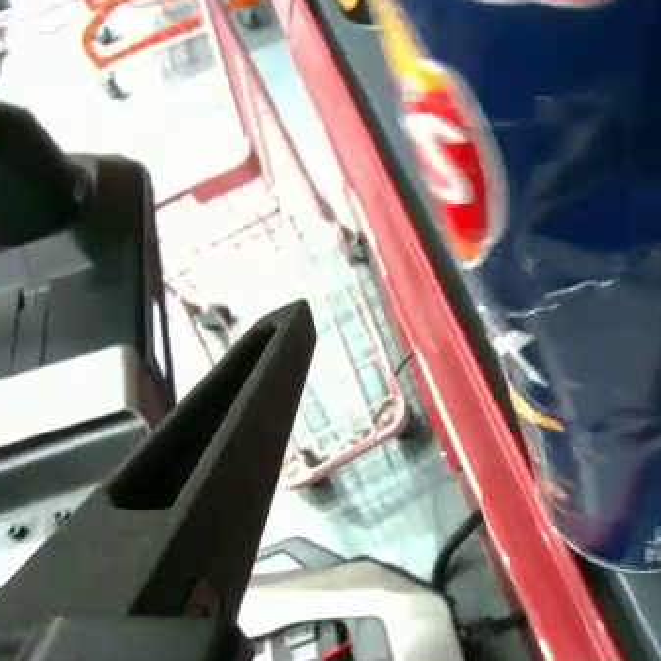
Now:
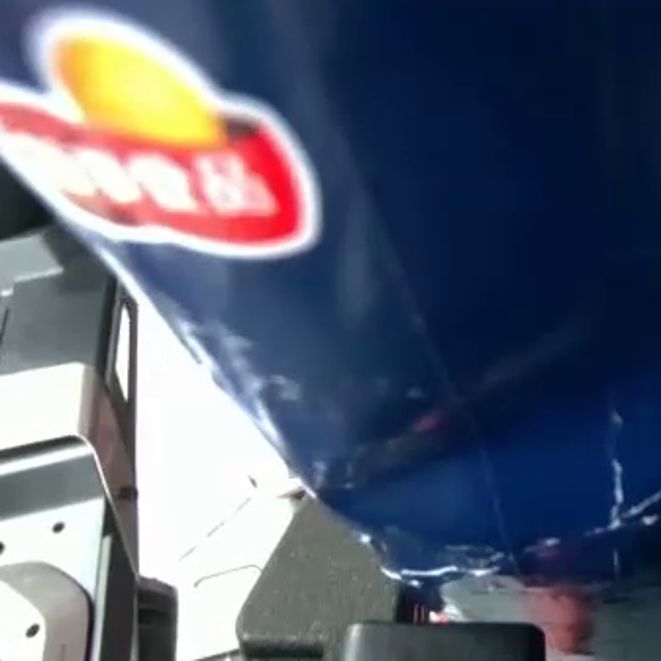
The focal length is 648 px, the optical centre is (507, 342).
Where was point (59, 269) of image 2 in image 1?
[90, 264]
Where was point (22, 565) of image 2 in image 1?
hidden
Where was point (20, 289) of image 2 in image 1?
[56, 285]
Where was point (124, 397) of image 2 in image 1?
[163, 376]
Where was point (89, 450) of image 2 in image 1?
[141, 421]
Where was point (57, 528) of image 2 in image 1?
hidden
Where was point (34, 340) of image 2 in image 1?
[76, 329]
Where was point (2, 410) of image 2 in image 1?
[57, 393]
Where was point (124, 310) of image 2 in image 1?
[154, 297]
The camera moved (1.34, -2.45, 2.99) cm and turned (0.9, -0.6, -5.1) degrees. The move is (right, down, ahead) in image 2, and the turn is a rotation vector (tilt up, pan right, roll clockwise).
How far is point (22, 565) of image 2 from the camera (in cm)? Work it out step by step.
Match in image 1: hidden, so can't triangulate
Depth ≈ 32.6 cm
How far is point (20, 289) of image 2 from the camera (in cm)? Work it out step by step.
Match in image 1: (56, 285)
Lens distortion: small
With the camera's turn undone = (56, 285) rotated by (-0.9, 0.6, 5.1) degrees = (73, 256)
Disparity in x = 73 − 20 = 53 px
Pixels from centre = 73 − 507 = -434 px
Depth = (focal length × move right − pixels from centre × move ahead) / disparity = (648 × 1.34 − (-434) × 2.99) / 53 = (868.32 − (-1297.66)) / 53 = 2165.98 / 53 = 40.9 cm
